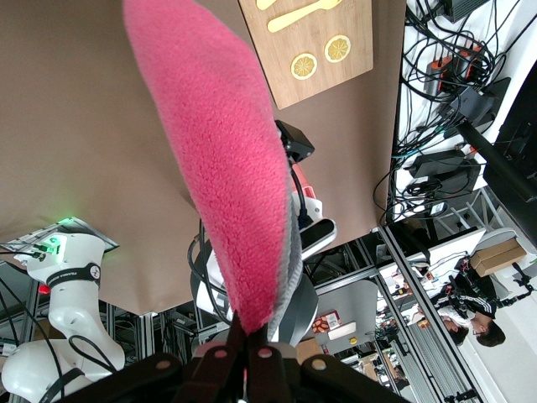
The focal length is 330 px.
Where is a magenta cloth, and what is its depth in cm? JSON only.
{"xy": [202, 75], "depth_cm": 16.7}
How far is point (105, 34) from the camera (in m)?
0.556
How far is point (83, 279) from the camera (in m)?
0.879
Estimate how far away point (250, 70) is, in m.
0.177
